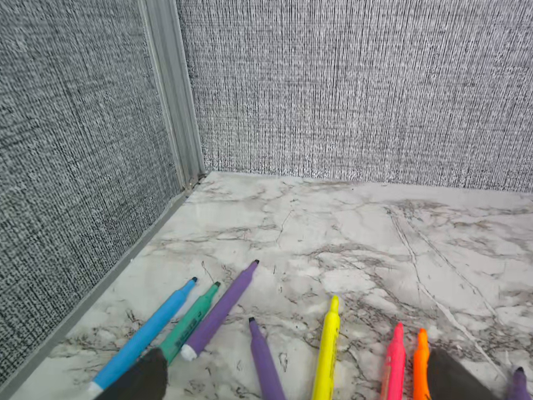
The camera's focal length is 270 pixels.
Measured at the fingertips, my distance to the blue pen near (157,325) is 0.20 meters.
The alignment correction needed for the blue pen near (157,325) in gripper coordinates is 0.13 meters left and 0.11 meters down.
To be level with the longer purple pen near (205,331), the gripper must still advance 0.11 meters.
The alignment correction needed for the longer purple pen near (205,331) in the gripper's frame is 0.08 meters left and 0.11 meters down.
